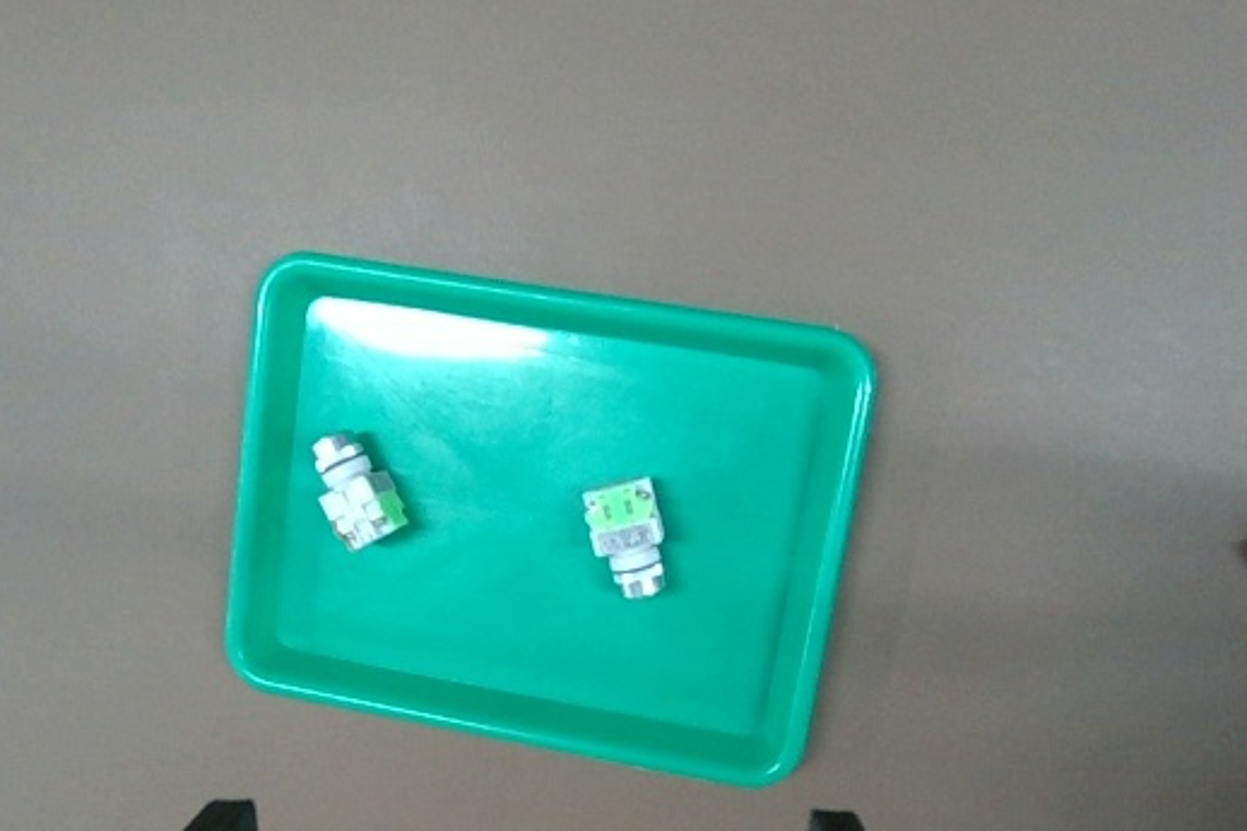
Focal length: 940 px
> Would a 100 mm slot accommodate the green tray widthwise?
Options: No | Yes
No
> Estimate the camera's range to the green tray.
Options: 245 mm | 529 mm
529 mm
